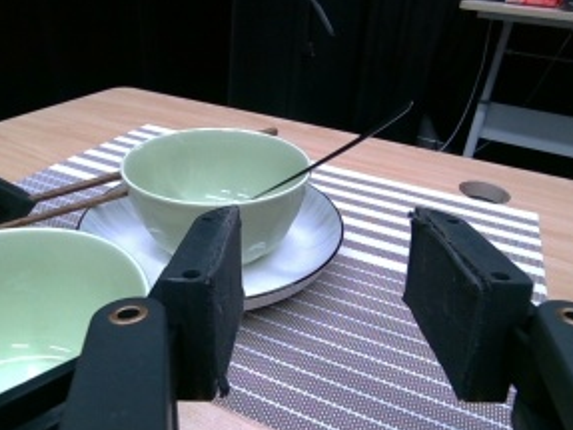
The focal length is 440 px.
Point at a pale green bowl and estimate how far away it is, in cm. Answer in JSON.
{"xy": [198, 171], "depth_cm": 33.5}
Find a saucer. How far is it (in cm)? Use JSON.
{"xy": [278, 275], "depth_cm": 29.3}
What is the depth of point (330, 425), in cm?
21.0
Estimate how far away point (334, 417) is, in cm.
21.4
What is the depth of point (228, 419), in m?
0.21
